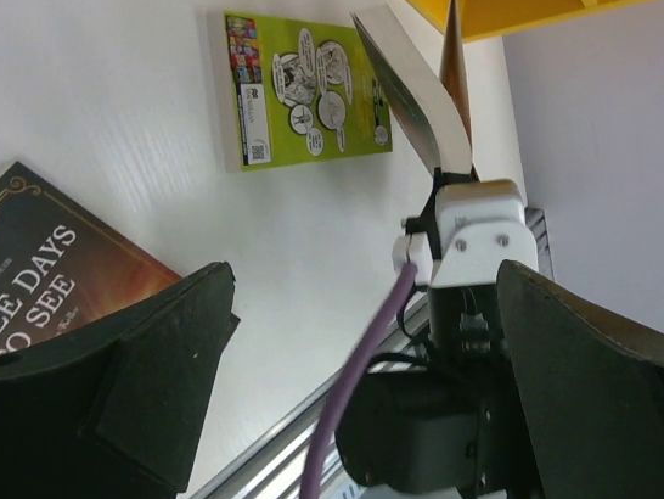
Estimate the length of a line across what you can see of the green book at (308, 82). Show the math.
Physical size ≈ 12.8 cm
Edges: (301, 21), (317, 160)
Size in pixels = √((317 - 301)² + (160 - 21)²) = 140 px
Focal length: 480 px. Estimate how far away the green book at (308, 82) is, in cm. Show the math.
Distance from the camera = focal length × physical size / size in pixels = 480 × 12.8 / 140 = 43.9 cm
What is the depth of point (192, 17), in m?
0.383
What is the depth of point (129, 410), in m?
0.087
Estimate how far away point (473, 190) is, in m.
0.236
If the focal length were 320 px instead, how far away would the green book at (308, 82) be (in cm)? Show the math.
Distance from the camera = focal length × physical size / size in pixels = 320 × 12.8 / 140 = 29.3 cm
